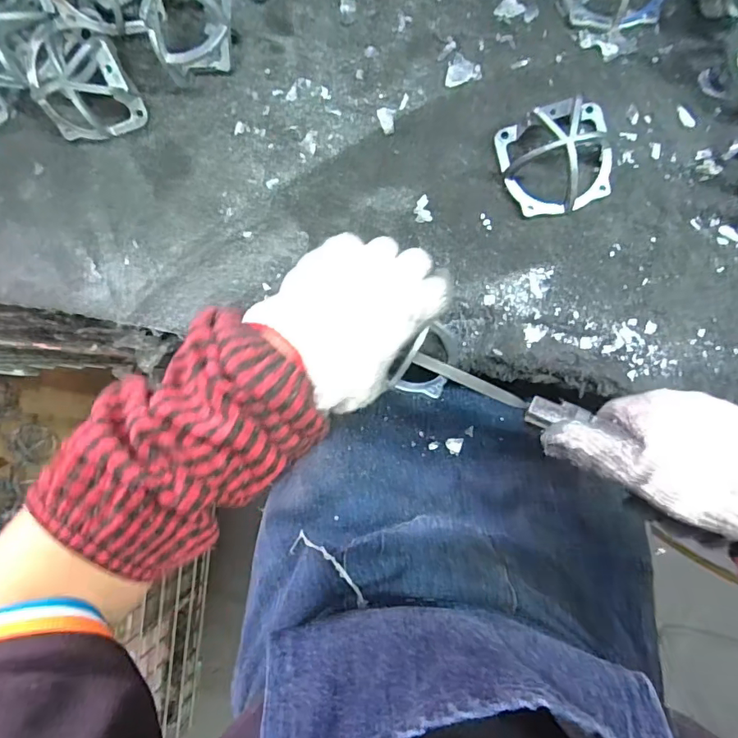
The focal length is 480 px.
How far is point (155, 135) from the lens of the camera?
0.420 meters

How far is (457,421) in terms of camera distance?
465mm

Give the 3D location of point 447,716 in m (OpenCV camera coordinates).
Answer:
(0.029, 0.126, 0.174)

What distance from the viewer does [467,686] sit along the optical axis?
0.625 ft

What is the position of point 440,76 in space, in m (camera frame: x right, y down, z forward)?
(0.059, -0.239, 0.396)

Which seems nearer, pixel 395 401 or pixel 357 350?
pixel 357 350

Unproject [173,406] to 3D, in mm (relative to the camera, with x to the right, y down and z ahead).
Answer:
(-100, 19, 249)

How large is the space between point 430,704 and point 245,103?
0.438 m

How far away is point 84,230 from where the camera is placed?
430 millimetres

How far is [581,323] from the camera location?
38.4cm

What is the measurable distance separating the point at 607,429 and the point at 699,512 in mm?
66

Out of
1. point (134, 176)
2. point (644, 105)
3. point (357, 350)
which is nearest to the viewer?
point (357, 350)

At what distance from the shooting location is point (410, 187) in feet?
1.309

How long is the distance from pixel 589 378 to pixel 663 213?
0.139m

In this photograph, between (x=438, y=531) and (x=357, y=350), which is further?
(x=438, y=531)

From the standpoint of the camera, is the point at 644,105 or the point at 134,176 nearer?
the point at 644,105

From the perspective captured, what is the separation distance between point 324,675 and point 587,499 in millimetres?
294

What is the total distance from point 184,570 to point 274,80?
88.2 centimetres

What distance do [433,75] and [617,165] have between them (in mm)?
164

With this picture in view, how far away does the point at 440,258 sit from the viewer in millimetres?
401

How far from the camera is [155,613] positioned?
85.9 centimetres

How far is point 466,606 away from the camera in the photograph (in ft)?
1.120

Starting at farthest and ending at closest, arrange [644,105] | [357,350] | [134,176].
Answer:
[134,176] → [644,105] → [357,350]
